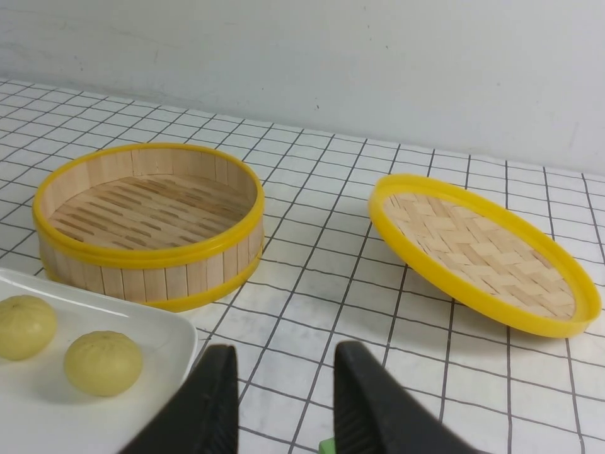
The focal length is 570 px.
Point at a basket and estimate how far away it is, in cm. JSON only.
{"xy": [150, 207], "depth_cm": 61.2}
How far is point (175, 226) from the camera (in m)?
0.581
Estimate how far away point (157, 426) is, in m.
0.084
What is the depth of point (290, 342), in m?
0.482
